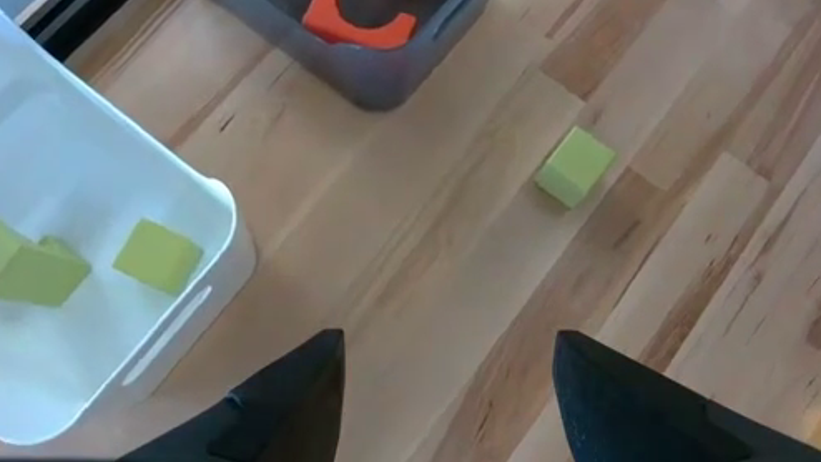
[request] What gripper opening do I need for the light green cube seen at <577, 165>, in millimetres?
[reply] 39 mm wide.
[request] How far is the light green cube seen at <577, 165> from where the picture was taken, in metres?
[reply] The camera is 0.306 m from the light green cube seen at <577, 165>.
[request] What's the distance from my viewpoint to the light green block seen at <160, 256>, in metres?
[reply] Roughly 0.284 m from the viewpoint.
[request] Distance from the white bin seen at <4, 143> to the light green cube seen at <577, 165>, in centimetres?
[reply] About 33.7 cm.
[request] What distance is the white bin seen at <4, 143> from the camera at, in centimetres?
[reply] The camera is 31.6 cm from the white bin seen at <4, 143>.
